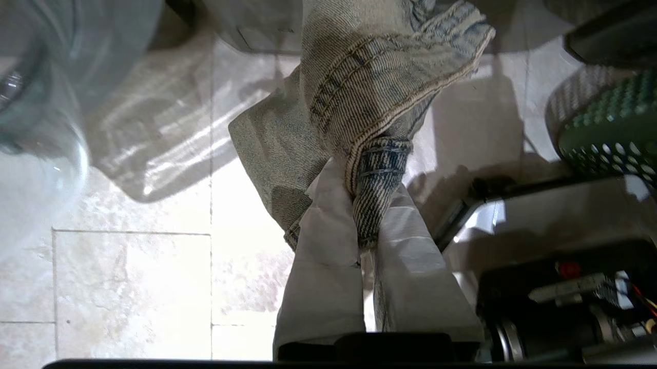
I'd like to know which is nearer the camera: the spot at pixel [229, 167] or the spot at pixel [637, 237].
the spot at pixel [637, 237]
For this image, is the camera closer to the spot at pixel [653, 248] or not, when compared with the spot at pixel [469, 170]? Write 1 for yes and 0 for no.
1
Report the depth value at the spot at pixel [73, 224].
around 0.730 m
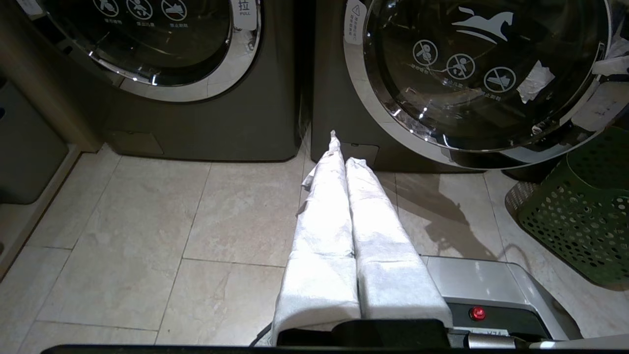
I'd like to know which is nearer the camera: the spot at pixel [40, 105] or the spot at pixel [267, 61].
the spot at pixel [267, 61]
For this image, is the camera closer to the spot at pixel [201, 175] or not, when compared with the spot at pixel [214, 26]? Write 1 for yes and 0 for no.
0
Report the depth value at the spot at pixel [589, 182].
around 1.041 m
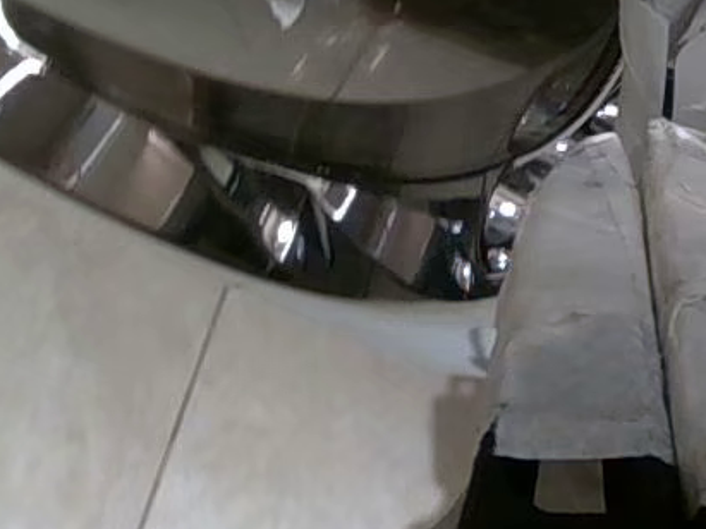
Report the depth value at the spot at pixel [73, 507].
around 0.756 m
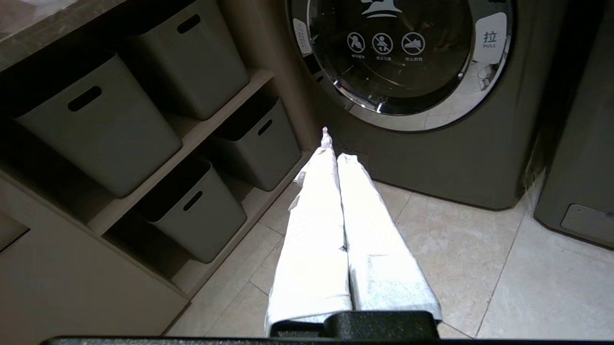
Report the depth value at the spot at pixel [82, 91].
around 0.735 m
